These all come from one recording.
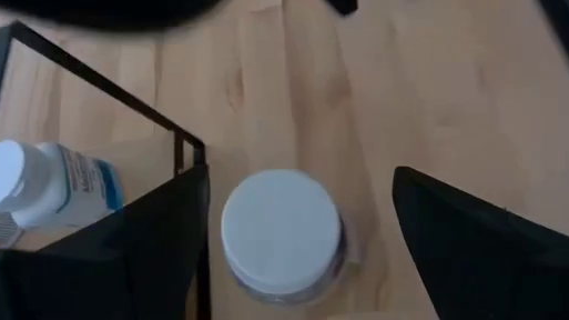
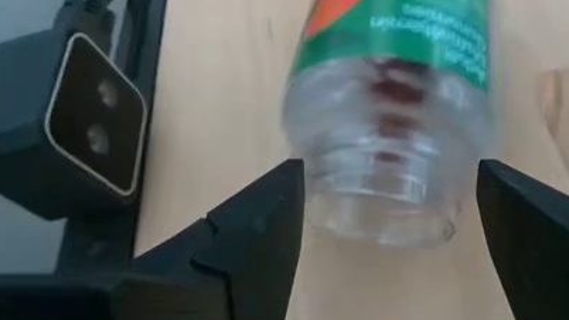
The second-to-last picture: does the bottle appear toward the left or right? left
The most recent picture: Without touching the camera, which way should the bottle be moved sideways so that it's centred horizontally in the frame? left
